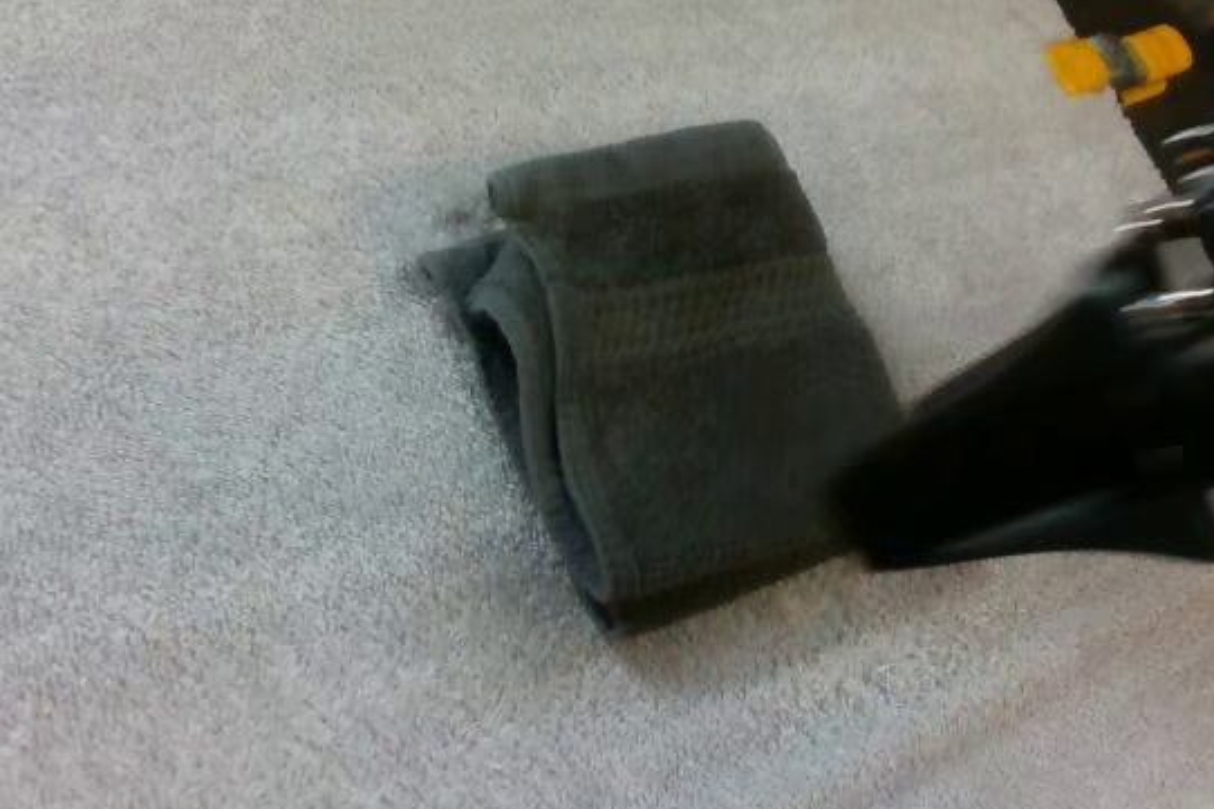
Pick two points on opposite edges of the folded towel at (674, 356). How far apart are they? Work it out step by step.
True span ≈ 13.3 cm
Opposite edges: (576, 153), (779, 575)
Span in the image = sqrt((779 - 576)^2 + (575 - 153)^2) = 468 px
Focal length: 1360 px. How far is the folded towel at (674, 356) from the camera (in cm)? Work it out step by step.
Distance from the camera = focal length * true span / span in the image = 1360 * 13.3 / 468 = 38.6 cm
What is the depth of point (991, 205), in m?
0.522
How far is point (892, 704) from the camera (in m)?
0.404
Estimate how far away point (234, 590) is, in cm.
30.7
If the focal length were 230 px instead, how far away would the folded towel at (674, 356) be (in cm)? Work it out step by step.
Distance from the camera = focal length * true span / span in the image = 230 * 13.3 / 468 = 6.5 cm
